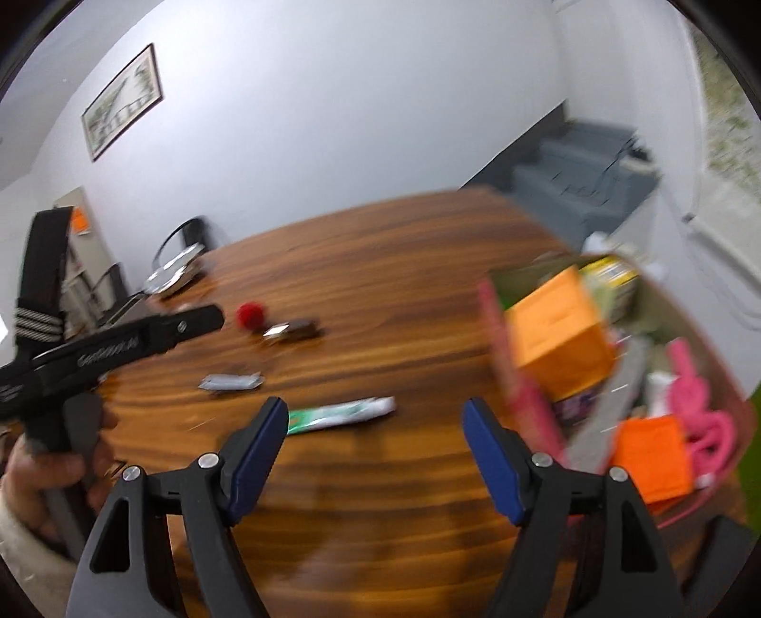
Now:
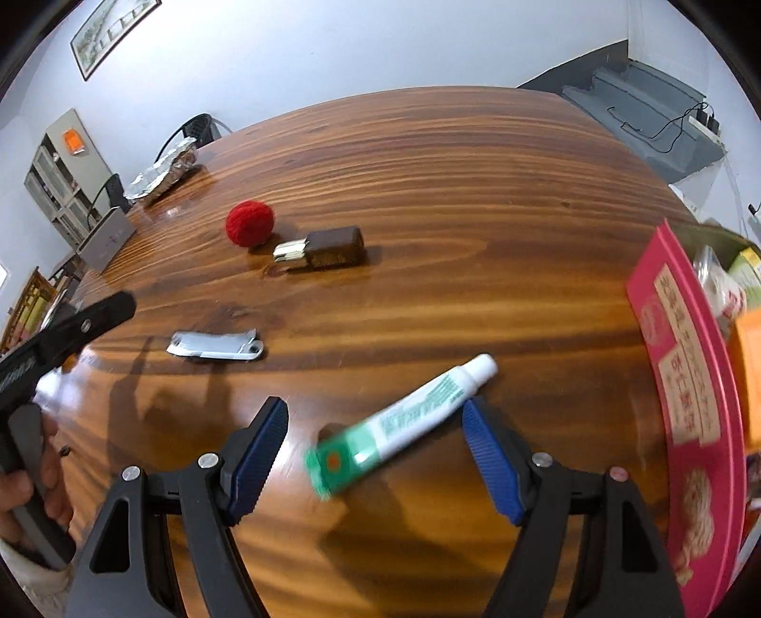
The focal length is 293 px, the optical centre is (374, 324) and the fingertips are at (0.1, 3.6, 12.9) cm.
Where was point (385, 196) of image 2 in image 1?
[334, 295]
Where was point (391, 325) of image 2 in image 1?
[332, 365]
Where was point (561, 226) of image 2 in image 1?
[440, 298]
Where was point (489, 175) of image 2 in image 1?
[401, 273]
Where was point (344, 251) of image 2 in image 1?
[305, 329]
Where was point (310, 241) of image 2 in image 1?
[287, 325]
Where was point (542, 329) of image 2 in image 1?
[416, 356]
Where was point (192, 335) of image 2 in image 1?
[218, 375]
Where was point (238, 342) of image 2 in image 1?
[248, 378]
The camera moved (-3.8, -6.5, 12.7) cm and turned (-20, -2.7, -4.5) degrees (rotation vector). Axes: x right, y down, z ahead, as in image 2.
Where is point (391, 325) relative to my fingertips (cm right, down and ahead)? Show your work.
Match in image 1: (332, 365)
Lens distortion: small
Corrected for the turn = (332, 365) rotated by (20, 2.7, 4.5) degrees = (347, 259)
Parallax in y = 259 − 325 = -66 px
Pixels from centre = 259 − 324 = -65 px
Depth = (focal length × move down − pixels from centre × move ahead) / parallax = (293 × (-6.5) − (-65) × 12.7) / (-66) = (-1904.5 − (-825.5)) / (-66) = -1079 / (-66) = 16.3 cm
Right of the camera = (x − centre x) × depth / focal length = (391 − 374) × 16.3 / 293 = 0.9 cm
Down from the camera = (y − centre y) × depth / focal length = (325 − 324) × 16.3 / 293 = 0.1 cm
From the fingertips = (right, down, depth) − fingertips = (0.9, 0.1, 16.3) − (0.1, 3.6, 12.9) = (0.8, -3.5, 3.4) cm
If I closed now, would that point be between the fingertips? no
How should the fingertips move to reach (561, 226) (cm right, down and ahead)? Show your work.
Match in image 1: (440, 298)
Lens distortion: too large to triangulate
Depth by eye ≈ 17.6 cm
Right of the camera ≈ 14.0 cm
Down from the camera ≈ -7.4 cm
From the fingertips = (right, down, depth) − fingertips = (14.0, -7.4, 17.6) − (0.1, 3.6, 12.9) = (13.9, -11.0, 4.7) cm
If I closed now, would that point be between the fingertips? no
